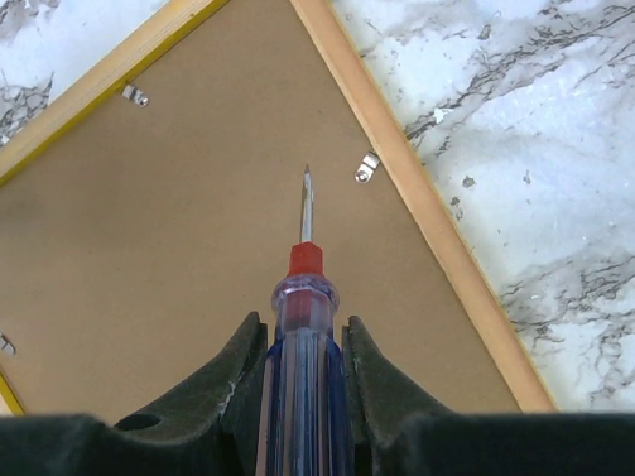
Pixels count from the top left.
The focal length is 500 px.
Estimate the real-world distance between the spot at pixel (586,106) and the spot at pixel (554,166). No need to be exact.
Roughly 0.03 m.
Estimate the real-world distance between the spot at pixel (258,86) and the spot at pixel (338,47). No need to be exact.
Roughly 0.05 m.
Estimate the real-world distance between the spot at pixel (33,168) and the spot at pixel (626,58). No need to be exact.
Roughly 0.34 m.
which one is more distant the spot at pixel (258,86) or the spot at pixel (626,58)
The spot at pixel (258,86).
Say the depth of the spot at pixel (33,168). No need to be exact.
Roughly 0.32 m.
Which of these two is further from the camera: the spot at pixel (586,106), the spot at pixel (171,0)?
The spot at pixel (171,0).
